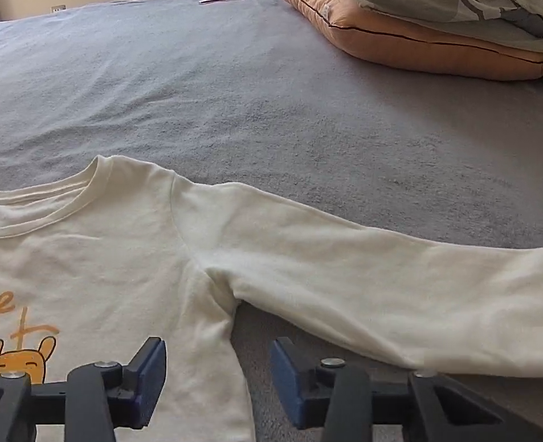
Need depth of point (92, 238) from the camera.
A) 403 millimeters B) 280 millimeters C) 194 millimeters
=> B) 280 millimeters
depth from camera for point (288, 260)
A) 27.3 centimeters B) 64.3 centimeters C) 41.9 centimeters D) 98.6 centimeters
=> A) 27.3 centimeters
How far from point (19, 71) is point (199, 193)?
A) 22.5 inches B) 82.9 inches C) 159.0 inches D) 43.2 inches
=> A) 22.5 inches
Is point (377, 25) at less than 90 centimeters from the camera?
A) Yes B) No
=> A) Yes
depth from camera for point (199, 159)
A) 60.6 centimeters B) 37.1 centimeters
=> B) 37.1 centimeters
